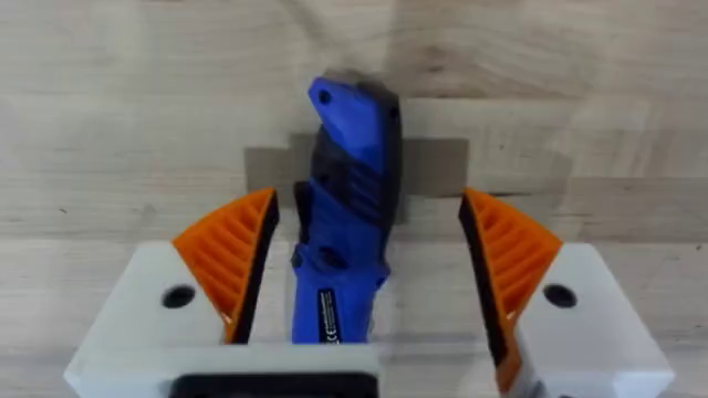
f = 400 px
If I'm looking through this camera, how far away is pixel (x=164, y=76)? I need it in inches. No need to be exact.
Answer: 8 inches.
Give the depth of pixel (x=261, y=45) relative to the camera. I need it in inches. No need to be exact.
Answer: 8 inches.
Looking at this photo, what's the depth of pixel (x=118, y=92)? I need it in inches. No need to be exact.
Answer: 8 inches.
